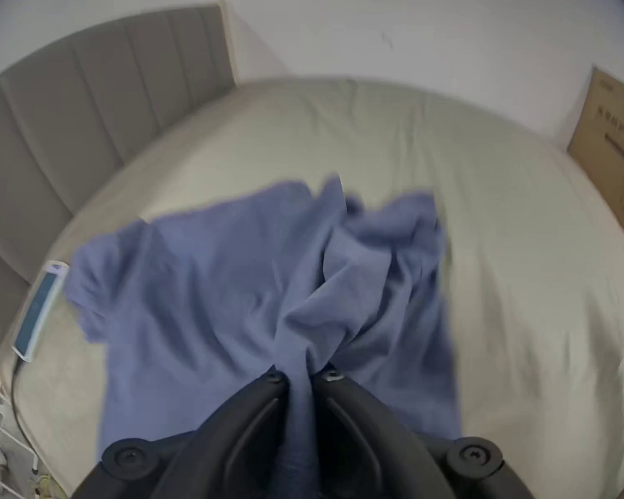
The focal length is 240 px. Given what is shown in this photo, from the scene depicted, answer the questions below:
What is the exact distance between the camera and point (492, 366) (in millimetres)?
149

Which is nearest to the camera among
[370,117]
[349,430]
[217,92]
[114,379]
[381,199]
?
[349,430]

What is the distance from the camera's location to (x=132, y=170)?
0.401 meters

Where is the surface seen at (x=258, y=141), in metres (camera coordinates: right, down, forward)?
(-0.096, -0.202, 0.403)

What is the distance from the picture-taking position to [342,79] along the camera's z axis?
0.751m

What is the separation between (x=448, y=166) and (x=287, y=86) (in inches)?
26.70

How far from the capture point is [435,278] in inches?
7.93

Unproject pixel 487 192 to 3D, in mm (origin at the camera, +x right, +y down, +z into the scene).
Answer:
(271, -93, 298)

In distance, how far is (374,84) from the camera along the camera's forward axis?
0.732 meters

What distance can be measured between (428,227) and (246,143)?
1.134 ft

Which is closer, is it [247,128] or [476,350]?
[476,350]

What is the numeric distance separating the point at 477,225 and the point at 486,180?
14.0 centimetres

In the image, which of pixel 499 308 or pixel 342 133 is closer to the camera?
pixel 499 308

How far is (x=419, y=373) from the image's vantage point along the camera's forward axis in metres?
0.153

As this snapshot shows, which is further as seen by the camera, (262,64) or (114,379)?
(262,64)

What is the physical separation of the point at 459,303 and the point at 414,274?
0.184 feet

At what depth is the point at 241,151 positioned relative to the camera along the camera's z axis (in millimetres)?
381

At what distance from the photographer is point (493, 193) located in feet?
0.973

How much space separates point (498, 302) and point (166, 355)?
31.6cm

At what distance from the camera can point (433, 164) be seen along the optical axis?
13.29 inches

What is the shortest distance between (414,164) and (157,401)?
1.422 feet

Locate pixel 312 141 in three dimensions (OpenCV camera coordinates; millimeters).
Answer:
(1, -190, 388)

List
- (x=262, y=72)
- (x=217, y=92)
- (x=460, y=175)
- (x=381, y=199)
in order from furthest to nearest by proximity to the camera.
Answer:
(x=262, y=72)
(x=217, y=92)
(x=460, y=175)
(x=381, y=199)
